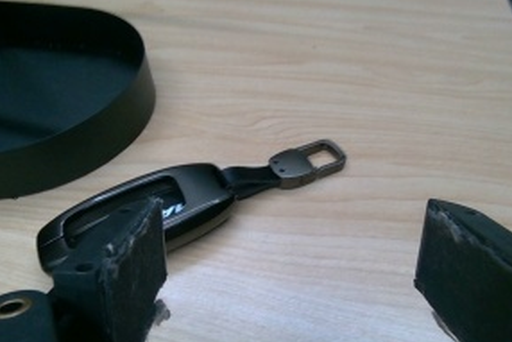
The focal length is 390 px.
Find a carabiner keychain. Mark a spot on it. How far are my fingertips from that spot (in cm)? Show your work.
Where the fingertips would meet: at (291, 232), depth ~ 11.2 cm
Carabiner keychain: at (199, 188), depth ~ 17.7 cm
Ahead = object depth - fingertip depth = 17.7 - 11.2 = 6.5 cm
Right of the fingertips ~ -3.7 cm
Down from the fingertips ~ -1.6 cm
Straight-line distance = sqrt(ahead**2 + right**2 + down**2) = sqrt(6.5**2 + (-3.7)**2 + (-1.6)**2) = 7.6 cm
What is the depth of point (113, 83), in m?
0.26
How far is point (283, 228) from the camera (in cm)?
18.6
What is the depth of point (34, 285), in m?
0.17
